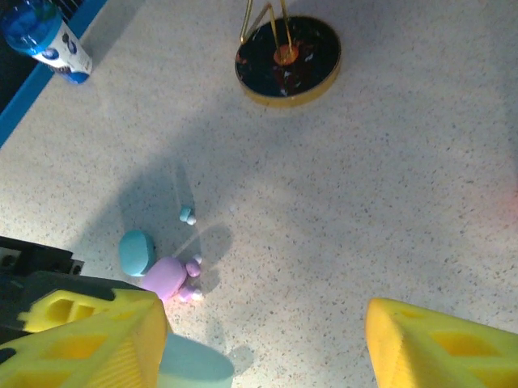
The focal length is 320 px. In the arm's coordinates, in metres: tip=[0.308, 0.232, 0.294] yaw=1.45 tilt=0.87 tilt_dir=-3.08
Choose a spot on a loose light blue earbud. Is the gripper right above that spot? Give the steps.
Loose light blue earbud: at (187, 214)
Where the gripper would land: (319, 324)
Error right in the picture ≈ -0.160 m
Error up in the picture ≈ 0.136 m
Picture right, in the arm's axes = (cos(yaw), sin(yaw)) = (cos(1.45), sin(1.45)) = (0.121, 0.993)
Picture up, in the arm's axes = (-sin(yaw), cos(yaw)) = (-0.993, 0.121)
Move = error right · picture right + error up · picture up = -0.160 · (0.121, 0.993) + 0.136 · (-0.993, 0.121) = (-0.154, -0.142) m
Target = tip + move = (0.308, 0.232) + (-0.154, -0.142) = (0.154, 0.090) m
Length of the move = √((-0.154)² + (-0.142)²) = 0.209 m
Lined up (within 0.02 m)? 0.209 ≥ 0.02, so no
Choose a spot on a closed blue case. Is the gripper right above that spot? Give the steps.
Closed blue case: at (136, 250)
Where the gripper would land: (319, 324)
Error right in the picture ≈ -0.220 m
Error up in the picture ≈ 0.088 m
Picture right, in the arm's axes = (cos(yaw), sin(yaw)) = (cos(1.45), sin(1.45)) = (0.121, 0.993)
Picture up, in the arm's axes = (-sin(yaw), cos(yaw)) = (-0.993, 0.121)
Move = error right · picture right + error up · picture up = -0.220 · (0.121, 0.993) + 0.088 · (-0.993, 0.121) = (-0.114, -0.208) m
Target = tip + move = (0.308, 0.232) + (-0.114, -0.208) = (0.194, 0.024) m
Length of the move = √((-0.114)² + (-0.208)²) = 0.237 m
Lined up (within 0.02 m)? 0.237 ≥ 0.02, so no
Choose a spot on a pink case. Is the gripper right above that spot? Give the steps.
Pink case: at (165, 277)
Where the gripper would land: (319, 324)
Error right in the picture ≈ -0.176 m
Error up in the picture ≈ 0.054 m
Picture right, in the arm's axes = (cos(yaw), sin(yaw)) = (cos(1.45), sin(1.45)) = (0.121, 0.993)
Picture up, in the arm's axes = (-sin(yaw), cos(yaw)) = (-0.993, 0.121)
Move = error right · picture right + error up · picture up = -0.176 · (0.121, 0.993) + 0.054 · (-0.993, 0.121) = (-0.075, -0.168) m
Target = tip + move = (0.308, 0.232) + (-0.075, -0.168) = (0.233, 0.064) m
Length of the move = √((-0.075)² + (-0.168)²) = 0.184 m
Lined up (within 0.02 m)? 0.184 ≥ 0.02, so no
